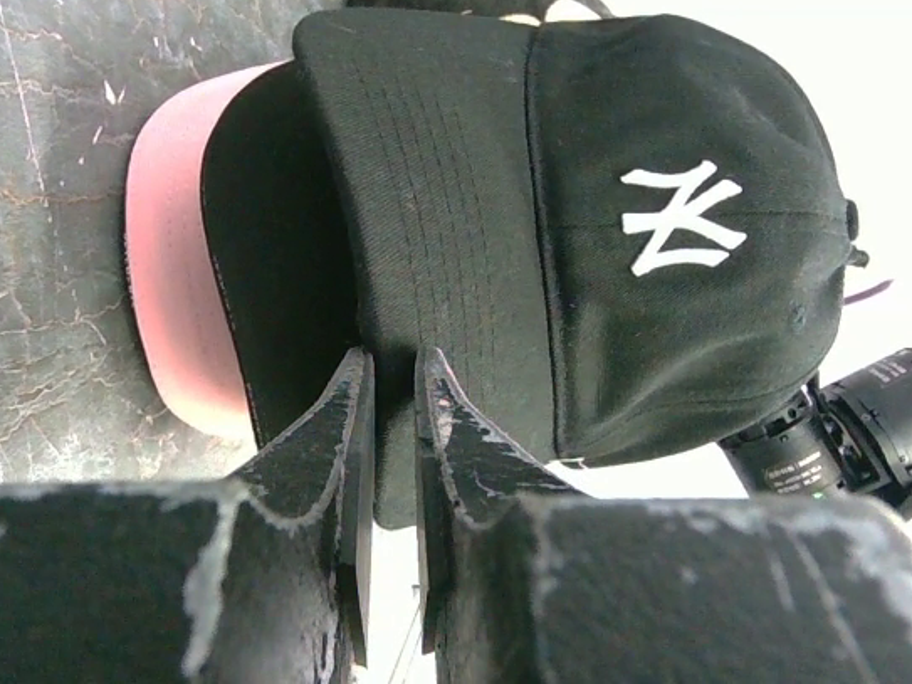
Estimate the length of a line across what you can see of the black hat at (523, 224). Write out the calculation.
Actual span ≈ 17.5 cm
Opposite edges: (224, 306), (826, 143)
Span in the image = √((826 - 224)² + (306 - 143)²) = 624 px
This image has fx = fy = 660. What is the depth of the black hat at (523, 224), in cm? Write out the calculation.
Distance = focal length · actual span / span in the image = 660 · 17.5 / 624 = 18.5 cm
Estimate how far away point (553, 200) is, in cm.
17.2
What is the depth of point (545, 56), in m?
0.191
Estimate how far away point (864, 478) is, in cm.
36.4
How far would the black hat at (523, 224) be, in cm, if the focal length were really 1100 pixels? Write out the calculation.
Distance = focal length · actual span / span in the image = 1100 · 17.5 / 624 = 30.8 cm
